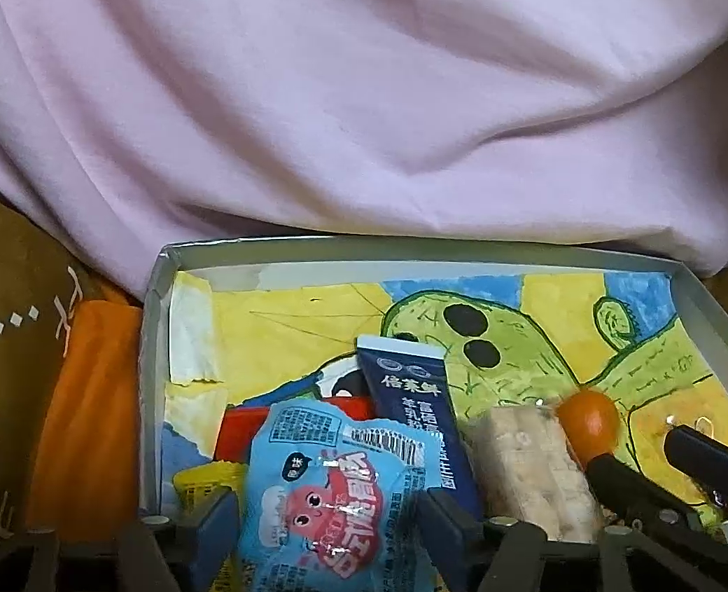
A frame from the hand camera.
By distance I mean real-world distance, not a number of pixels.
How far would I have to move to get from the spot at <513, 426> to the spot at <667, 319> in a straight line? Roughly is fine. 21 centimeters
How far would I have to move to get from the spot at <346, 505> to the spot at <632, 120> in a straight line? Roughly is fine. 31 centimeters
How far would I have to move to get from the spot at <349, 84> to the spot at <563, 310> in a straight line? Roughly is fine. 18 centimeters
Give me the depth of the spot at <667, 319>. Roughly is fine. 32 centimeters
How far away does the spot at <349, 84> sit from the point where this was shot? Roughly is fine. 24 centimeters
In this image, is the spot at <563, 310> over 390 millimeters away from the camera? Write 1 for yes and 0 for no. 0
